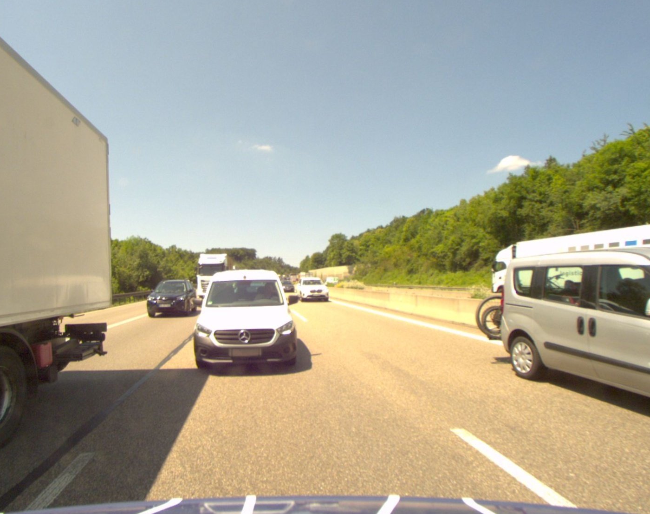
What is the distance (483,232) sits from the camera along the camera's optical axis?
6982 centimetres

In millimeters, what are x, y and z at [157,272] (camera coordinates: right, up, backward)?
(-26547, -2412, -62621)

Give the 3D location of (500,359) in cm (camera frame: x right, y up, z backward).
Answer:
(266, -164, -715)

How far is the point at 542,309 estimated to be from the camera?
21.8 ft

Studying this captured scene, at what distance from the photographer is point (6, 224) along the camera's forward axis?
3687 millimetres

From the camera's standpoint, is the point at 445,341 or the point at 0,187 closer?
the point at 0,187

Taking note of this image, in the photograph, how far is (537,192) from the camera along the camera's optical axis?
60.4 meters

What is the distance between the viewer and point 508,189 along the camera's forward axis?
2537 inches

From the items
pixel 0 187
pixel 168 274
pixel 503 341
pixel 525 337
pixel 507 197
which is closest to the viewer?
pixel 0 187

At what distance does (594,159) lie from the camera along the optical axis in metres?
53.2

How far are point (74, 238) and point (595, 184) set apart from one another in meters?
54.4

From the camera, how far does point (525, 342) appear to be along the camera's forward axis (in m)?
6.57

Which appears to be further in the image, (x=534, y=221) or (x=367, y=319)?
(x=534, y=221)

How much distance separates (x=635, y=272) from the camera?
17.5 feet

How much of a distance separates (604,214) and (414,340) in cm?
4387

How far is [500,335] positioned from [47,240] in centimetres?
654

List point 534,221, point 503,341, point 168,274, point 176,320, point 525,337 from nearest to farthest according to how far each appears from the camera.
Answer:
1. point 525,337
2. point 503,341
3. point 176,320
4. point 534,221
5. point 168,274

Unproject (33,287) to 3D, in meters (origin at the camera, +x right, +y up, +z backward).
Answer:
(-3.14, -0.32, -4.06)

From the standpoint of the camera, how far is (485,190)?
87181mm

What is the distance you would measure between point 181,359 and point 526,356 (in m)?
6.35

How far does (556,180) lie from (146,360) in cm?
6216

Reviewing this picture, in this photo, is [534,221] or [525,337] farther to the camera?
[534,221]

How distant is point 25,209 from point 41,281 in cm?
81
